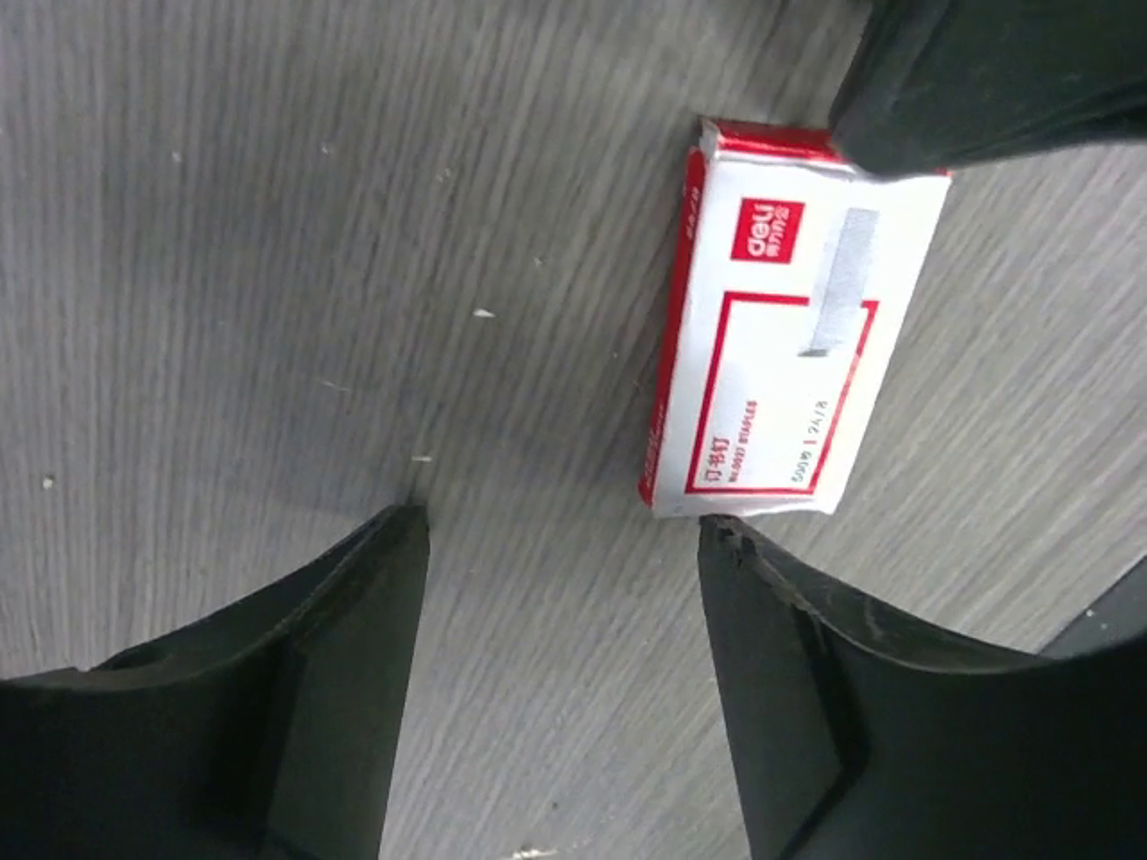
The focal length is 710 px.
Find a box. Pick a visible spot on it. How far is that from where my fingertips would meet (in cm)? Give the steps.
Where the fingertips would meet: pixel (559, 520), depth ≈ 14.9 cm
Box: pixel (802, 249), depth ≈ 11.2 cm
Ahead = object depth - fingertip depth = 11.2 - 14.9 = -3.7 cm
Right of the fingertips ≈ 4.0 cm
Down from the fingertips ≈ -4.8 cm
Distance = √(ahead² + right² + down²) = √((-3.7)² + 4.0² + (-4.8)²) = 7.3 cm
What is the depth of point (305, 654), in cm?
8.0
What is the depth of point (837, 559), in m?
0.17
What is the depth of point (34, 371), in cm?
12.8
